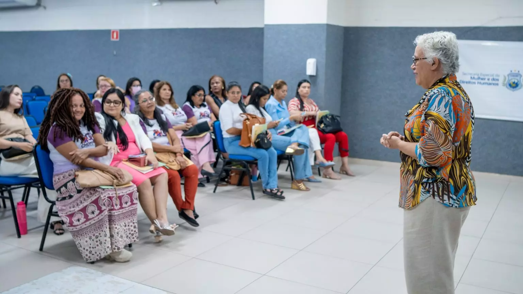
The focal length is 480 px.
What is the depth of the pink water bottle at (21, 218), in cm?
374.0
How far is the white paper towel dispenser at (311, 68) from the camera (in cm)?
643.0
